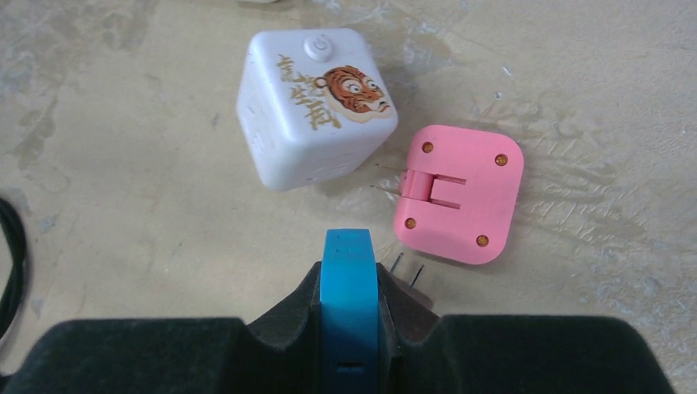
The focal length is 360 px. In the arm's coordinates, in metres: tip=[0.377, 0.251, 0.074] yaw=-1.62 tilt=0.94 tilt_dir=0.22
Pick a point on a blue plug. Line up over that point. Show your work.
Blue plug: at (348, 287)
Going straight down, the gripper lands at: (386, 255)
Error right in the picture ~ 0.017 m, ignoring height (the point only appears left of the landing spot because of the viewpoint)
Error up in the picture ~ -0.001 m
Picture right, in the arm's axes = (cos(yaw), sin(yaw)) = (cos(-1.62), sin(-1.62)) = (-0.049, -0.999)
Picture up, in the arm's axes = (-sin(yaw), cos(yaw)) = (0.999, -0.049)
Move = error right * picture right + error up * picture up = 0.017 * (-0.049, -0.999) + (-0.001) * (0.999, -0.049) = (-0.002, -0.017) m
Target = tip + move = (0.377, 0.251) + (-0.002, -0.017) = (0.375, 0.234) m
Distance to move = sqrt((-0.002)**2 + (-0.017)**2) = 0.017 m
Lined up before the move (within 0.02 m)? 0.017 < 0.02, so yes
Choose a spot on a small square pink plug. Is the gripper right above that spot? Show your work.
Small square pink plug: at (459, 193)
Going straight down, the gripper lands at: (386, 255)
Error right in the picture ~ 0.041 m
Error up in the picture ~ 0.032 m
Picture right, in the arm's axes = (cos(yaw), sin(yaw)) = (cos(-1.62), sin(-1.62)) = (-0.049, -0.999)
Picture up, in the arm's axes = (-sin(yaw), cos(yaw)) = (0.999, -0.049)
Move = error right * picture right + error up * picture up = 0.041 * (-0.049, -0.999) + 0.032 * (0.999, -0.049) = (0.030, -0.043) m
Target = tip + move = (0.377, 0.251) + (0.030, -0.043) = (0.407, 0.208) m
Distance to move = sqrt(0.030**2 + (-0.043)**2) = 0.052 m
Lined up (within 0.02 m)? 0.052 >= 0.02, so no
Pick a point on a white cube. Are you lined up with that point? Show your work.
White cube: at (316, 107)
Going straight down, the gripper lands at: (386, 255)
Error right in the picture ~ -0.010 m
Error up in the picture ~ 0.064 m
Picture right, in the arm's axes = (cos(yaw), sin(yaw)) = (cos(-1.62), sin(-1.62)) = (-0.049, -0.999)
Picture up, in the arm's axes = (-sin(yaw), cos(yaw)) = (0.999, -0.049)
Move = error right * picture right + error up * picture up = -0.010 * (-0.049, -0.999) + 0.064 * (0.999, -0.049) = (0.064, 0.007) m
Target = tip + move = (0.377, 0.251) + (0.064, 0.007) = (0.441, 0.258) m
Distance to move = sqrt(0.064**2 + 0.007**2) = 0.064 m
Lined up (within 0.02 m)? 0.064 >= 0.02, so no
